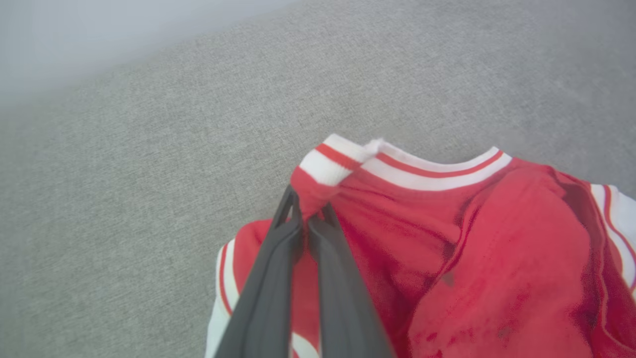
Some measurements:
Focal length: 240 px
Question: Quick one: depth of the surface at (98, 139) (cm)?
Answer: 20.0 centimetres

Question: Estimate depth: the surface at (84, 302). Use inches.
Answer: 5.9 inches

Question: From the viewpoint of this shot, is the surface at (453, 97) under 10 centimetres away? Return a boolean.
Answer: False

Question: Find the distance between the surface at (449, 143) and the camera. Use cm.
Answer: 18.9 centimetres

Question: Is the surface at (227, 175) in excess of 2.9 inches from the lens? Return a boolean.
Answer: True

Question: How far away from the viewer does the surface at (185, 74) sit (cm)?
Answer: 22.8 centimetres

